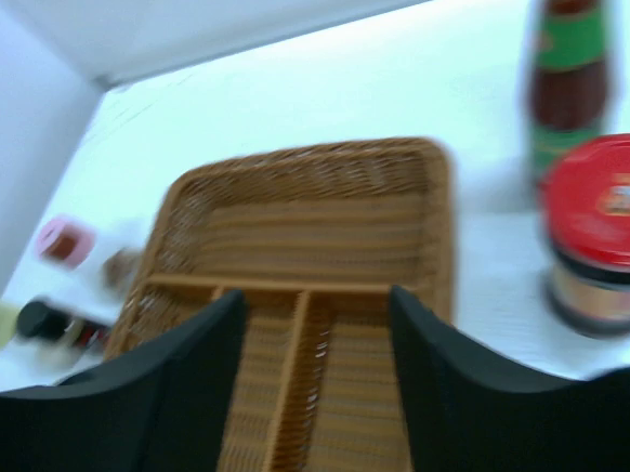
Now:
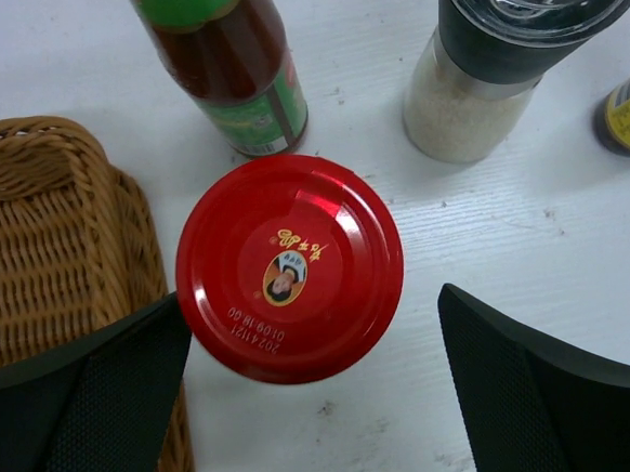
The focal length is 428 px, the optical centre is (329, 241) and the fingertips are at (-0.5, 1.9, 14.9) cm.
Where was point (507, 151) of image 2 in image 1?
out of view
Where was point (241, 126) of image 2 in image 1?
[557, 152]
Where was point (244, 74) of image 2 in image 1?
[579, 108]
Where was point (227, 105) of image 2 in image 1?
[559, 131]
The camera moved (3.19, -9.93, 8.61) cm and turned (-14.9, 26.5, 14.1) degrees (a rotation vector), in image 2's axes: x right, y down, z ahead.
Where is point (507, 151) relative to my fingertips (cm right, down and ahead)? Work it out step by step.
In image 1: out of view, so can't triangulate
Depth ≈ 25.5 cm
Right of the camera ≈ 10.7 cm
Down from the camera ≈ -5.5 cm
Offset = (right, down, depth) − fingertips = (10.7, -5.5, 25.5) − (-0.5, 1.9, 14.9) = (11.2, -7.4, 10.6) cm
Between the fingers? no
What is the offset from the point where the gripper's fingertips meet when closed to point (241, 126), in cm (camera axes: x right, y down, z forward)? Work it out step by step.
In image 1: (557, 152)
Lens distortion: small
Corrected for the turn = (557, 152) rotated by (14.9, -26.5, -14.1) degrees = (311, 14)
Parallax in y = 14 − 126 = -112 px
Pixels from centre = 14 − 241 = -227 px
Depth = (focal length × move down − pixels from centre × move ahead) ÷ parallax = (428 × (-9.93) − (-227) × 8.61) ÷ (-112) = (-4250.04 − (-1954.47)) ÷ (-112) = -2295.57 ÷ (-112) = 20.5 cm
Right of the camera = (x − centre x) × depth ÷ focal length = (241 − 329) × 20.5 ÷ 428 = -4.2 cm
Down from the camera = (y − centre y) × depth ÷ focal length = (126 − 241) × 20.5 ÷ 428 = -5.5 cm
Offset = (right, down, depth) − fingertips = (-4.2, -5.5, 20.5) − (-0.5, 1.9, 14.9) = (-3.7, -7.4, 5.6) cm
Between the fingers? no
